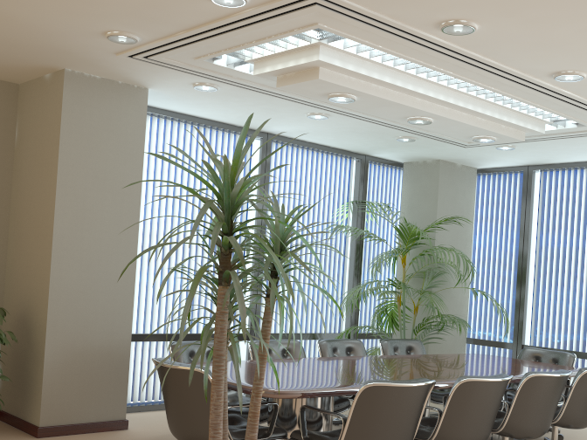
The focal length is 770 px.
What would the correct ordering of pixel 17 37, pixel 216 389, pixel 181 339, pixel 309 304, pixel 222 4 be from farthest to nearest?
pixel 309 304 → pixel 17 37 → pixel 222 4 → pixel 216 389 → pixel 181 339

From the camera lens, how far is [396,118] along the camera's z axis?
662cm

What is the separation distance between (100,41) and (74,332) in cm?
242

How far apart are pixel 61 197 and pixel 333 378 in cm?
274

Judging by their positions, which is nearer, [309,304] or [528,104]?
[528,104]

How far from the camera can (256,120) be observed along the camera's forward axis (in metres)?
8.05

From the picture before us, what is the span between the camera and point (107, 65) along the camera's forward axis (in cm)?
624

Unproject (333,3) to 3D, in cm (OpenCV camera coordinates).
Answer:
(23, -124, 448)

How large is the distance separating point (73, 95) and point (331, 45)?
7.86 feet

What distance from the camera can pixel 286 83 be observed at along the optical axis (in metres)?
5.75

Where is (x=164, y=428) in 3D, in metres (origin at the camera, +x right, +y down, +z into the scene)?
(-1.17, 1.89, 6.90)

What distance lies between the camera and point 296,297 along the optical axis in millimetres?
9156

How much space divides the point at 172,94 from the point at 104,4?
234 centimetres

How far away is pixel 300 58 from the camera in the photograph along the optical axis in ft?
17.9

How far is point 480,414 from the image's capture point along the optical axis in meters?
5.26

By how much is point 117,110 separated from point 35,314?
188 centimetres

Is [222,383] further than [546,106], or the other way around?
[546,106]

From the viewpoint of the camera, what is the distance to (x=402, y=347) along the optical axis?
8119 mm

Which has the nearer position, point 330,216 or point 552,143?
point 552,143

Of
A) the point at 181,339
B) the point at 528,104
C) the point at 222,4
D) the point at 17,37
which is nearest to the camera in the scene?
the point at 181,339

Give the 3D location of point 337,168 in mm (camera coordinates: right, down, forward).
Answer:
(547, -640, 9604)

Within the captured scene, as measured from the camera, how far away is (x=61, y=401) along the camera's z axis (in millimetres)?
6359

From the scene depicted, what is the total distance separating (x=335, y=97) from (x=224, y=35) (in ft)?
3.55
